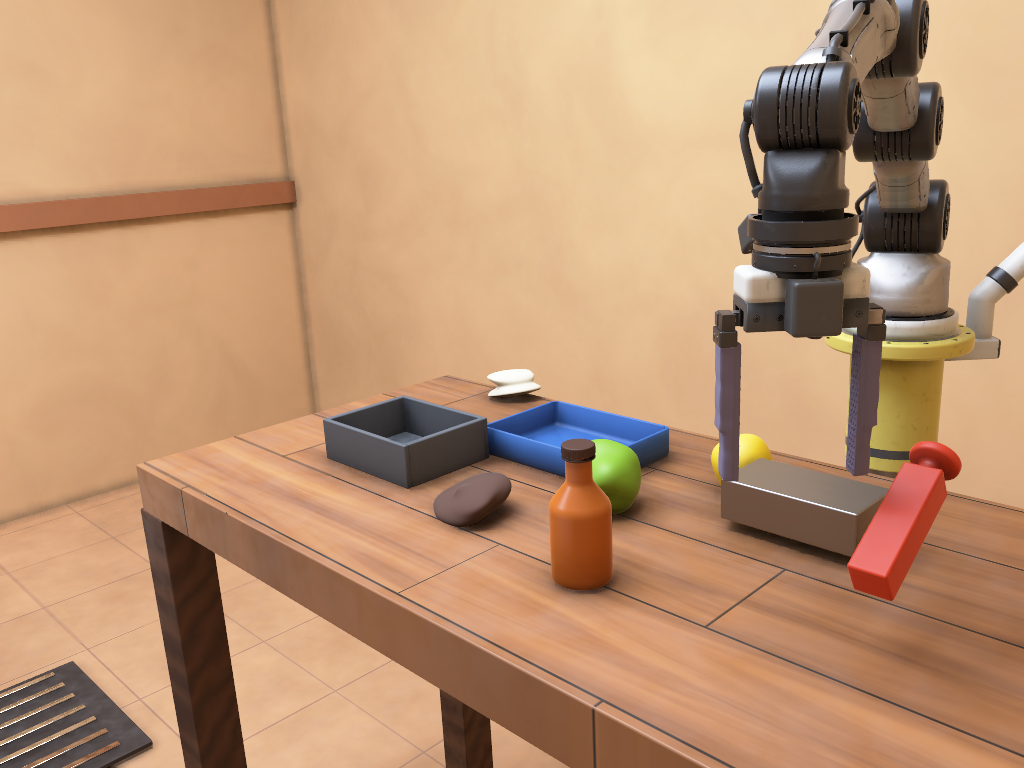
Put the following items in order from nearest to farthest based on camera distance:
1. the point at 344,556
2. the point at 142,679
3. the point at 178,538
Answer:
the point at 344,556, the point at 178,538, the point at 142,679

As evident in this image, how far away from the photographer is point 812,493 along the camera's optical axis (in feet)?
2.580

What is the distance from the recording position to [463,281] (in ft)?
9.419

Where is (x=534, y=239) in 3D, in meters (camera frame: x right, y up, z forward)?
(0.065, 0.417, 2.609)

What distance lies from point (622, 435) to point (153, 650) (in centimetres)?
156.0

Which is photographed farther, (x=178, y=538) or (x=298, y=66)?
(x=298, y=66)

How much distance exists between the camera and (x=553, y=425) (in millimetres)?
1142

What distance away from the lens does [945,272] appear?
1.091 m

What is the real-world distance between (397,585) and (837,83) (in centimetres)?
51.0

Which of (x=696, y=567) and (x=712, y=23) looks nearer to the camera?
(x=696, y=567)

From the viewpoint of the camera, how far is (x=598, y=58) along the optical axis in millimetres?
2305

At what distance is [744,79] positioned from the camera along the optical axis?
2034 mm

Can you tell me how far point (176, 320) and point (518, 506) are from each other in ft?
8.628

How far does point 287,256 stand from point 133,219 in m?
0.605

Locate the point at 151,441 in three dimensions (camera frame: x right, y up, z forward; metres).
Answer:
(-1.290, -0.206, 3.232)

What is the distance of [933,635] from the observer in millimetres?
655

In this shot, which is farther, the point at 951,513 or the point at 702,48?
the point at 702,48

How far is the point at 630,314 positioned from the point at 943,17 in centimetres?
100.4

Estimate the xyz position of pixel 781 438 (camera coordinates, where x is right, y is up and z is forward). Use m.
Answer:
(0.649, -0.131, 2.176)

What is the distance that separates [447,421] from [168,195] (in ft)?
7.862

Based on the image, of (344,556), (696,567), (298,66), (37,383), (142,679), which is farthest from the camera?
(298,66)

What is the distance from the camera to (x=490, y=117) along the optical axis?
8.607 feet

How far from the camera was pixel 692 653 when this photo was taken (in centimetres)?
64.8
